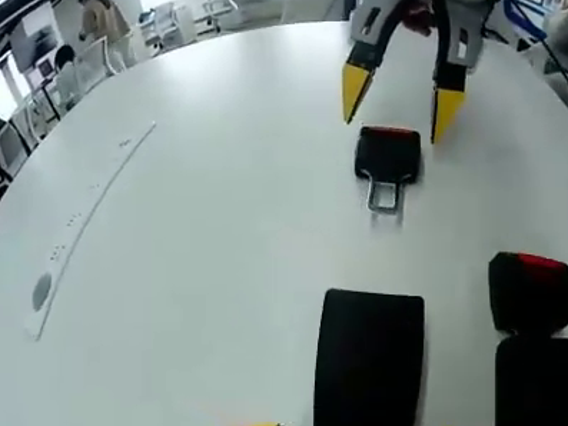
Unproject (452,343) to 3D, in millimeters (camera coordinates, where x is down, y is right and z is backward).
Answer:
(69, 91, -135)

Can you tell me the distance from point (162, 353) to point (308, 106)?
0.266 m

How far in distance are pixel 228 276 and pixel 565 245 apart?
9.88 inches

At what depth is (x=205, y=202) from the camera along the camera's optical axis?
244 millimetres

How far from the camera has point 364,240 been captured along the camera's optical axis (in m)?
0.190

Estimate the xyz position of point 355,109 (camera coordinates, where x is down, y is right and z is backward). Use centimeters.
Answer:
(-8.7, 5.4, -23.6)

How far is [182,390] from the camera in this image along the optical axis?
150mm

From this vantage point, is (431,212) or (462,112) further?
(462,112)

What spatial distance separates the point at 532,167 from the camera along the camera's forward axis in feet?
0.694

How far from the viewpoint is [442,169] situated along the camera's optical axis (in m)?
0.222

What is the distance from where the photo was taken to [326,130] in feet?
0.907

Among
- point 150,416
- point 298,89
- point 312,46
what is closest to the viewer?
point 150,416

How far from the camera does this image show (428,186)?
212 mm

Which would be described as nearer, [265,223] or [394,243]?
[394,243]

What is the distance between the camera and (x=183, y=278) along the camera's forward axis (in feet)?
0.657

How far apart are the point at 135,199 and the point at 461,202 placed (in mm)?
286

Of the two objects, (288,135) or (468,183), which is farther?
(288,135)

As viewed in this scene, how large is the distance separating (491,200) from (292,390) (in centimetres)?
19.6

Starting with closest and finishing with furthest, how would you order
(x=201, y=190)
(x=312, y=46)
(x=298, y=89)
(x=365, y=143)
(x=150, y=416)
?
1. (x=150, y=416)
2. (x=365, y=143)
3. (x=201, y=190)
4. (x=298, y=89)
5. (x=312, y=46)

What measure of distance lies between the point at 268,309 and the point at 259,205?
0.276 ft

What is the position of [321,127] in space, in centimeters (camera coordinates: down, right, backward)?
(-8.2, 3.2, -28.2)

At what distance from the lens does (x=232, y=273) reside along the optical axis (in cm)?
19.4

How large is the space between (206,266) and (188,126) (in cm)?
20.6
